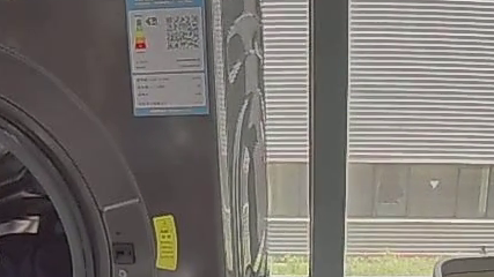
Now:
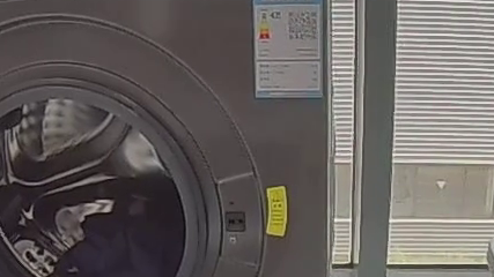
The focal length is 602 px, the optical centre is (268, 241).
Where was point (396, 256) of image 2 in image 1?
[368, 265]
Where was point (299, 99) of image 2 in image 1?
[182, 117]
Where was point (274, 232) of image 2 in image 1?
[165, 265]
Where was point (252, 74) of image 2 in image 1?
[130, 89]
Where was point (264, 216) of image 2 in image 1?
[153, 247]
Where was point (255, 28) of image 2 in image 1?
[129, 37]
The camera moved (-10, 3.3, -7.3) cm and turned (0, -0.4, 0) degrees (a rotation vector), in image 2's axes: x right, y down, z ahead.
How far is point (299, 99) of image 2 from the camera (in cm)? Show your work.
In image 1: (182, 117)
Lens distortion: small
With the camera's turn undone = (182, 117) rotated by (0, 0.4, 0) degrees = (186, 117)
Shift in x = 186 - 299 = -113 px
Pixels from centre = 186 - 268 = -82 px
Depth = (focal length * move right - pixels from centre * move ahead) / shift = (602 * (-10) - (-82) * (-7.3)) / (-113) = (-6020 - 598.6) / (-113) = -6618.6 / (-113) = 58.6 cm
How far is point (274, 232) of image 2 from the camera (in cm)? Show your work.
In image 1: (165, 265)
Lens distortion: small
With the camera's turn undone = (165, 265) rotated by (0, 0.4, 0) degrees = (169, 265)
Shift in x = 169 - 274 = -105 px
Pixels from centre = 169 - 268 = -99 px
Depth = (focal length * move right - pixels from centre * move ahead) / shift = (602 * (-10) - (-99) * (-7.3)) / (-105) = (-6020 - 722.7) / (-105) = -6742.7 / (-105) = 64.2 cm
